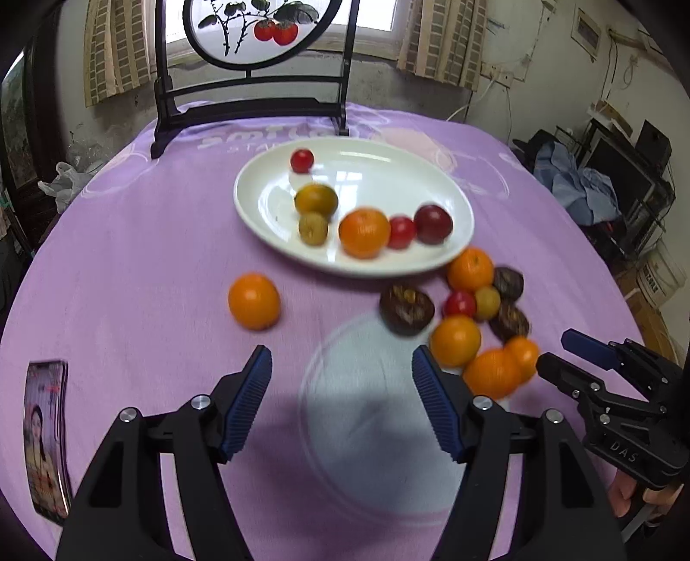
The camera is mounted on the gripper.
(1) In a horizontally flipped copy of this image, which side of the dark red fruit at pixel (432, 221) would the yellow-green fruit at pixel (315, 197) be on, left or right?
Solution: Right
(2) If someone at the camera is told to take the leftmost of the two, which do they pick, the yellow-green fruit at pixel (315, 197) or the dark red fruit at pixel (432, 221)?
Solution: The yellow-green fruit
